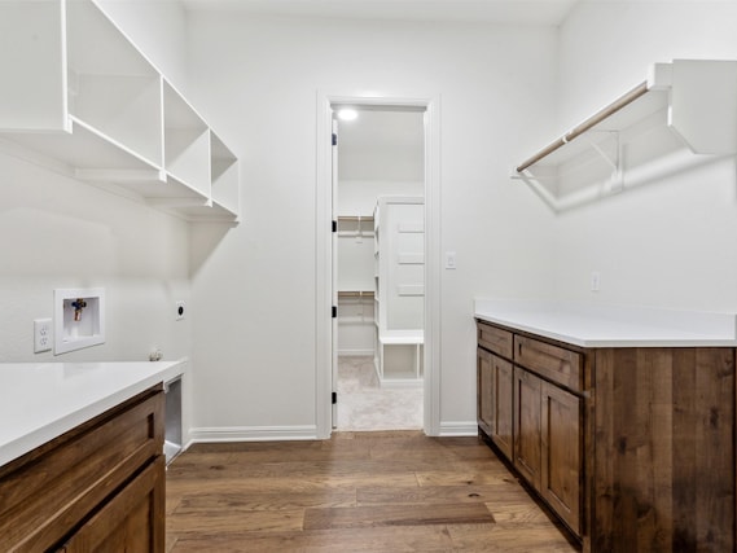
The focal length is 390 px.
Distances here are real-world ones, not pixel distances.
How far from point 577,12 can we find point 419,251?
7.65ft

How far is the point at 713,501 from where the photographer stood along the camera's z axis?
134cm

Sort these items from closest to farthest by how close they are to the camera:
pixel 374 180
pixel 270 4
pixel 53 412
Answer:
pixel 53 412
pixel 270 4
pixel 374 180

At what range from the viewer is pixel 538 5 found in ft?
7.78

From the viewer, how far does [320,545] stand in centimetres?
149

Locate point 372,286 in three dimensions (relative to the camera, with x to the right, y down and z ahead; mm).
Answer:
(56, 139, 5254)

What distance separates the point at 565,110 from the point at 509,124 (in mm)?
346

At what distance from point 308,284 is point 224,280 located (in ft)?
1.73

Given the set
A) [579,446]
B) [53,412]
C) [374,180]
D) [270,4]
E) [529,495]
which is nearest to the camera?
[53,412]

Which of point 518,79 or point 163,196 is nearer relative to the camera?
point 163,196

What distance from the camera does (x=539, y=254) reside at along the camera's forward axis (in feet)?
8.44

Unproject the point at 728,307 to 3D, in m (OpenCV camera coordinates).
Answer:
(1.29, 0.11, 1.38)

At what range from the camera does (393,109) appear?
256cm

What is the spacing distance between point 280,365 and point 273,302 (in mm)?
405

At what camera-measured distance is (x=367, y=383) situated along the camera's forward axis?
3833 millimetres

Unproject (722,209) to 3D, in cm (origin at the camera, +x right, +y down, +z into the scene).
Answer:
(129, -25, 140)

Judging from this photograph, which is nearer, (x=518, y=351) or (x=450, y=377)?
(x=518, y=351)

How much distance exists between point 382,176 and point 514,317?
339 cm

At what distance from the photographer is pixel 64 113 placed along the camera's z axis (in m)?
0.98

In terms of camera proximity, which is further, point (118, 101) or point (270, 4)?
point (270, 4)

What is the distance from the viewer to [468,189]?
254cm

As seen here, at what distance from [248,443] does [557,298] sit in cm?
218

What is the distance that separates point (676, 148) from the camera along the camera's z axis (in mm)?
1586
